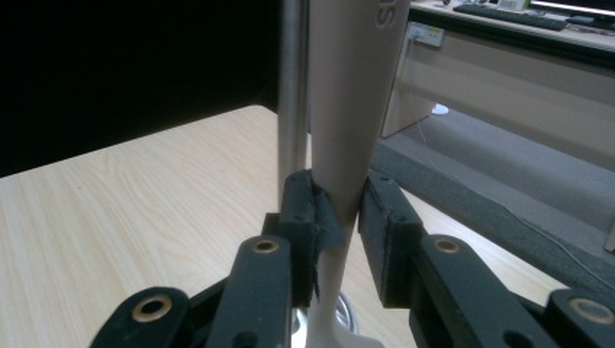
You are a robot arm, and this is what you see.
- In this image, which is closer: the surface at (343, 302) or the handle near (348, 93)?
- Looks like the handle near (348, 93).
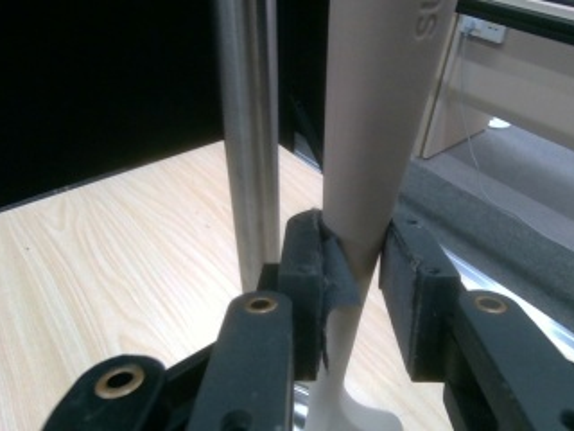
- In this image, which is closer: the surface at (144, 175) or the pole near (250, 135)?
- Looks like the pole near (250, 135).
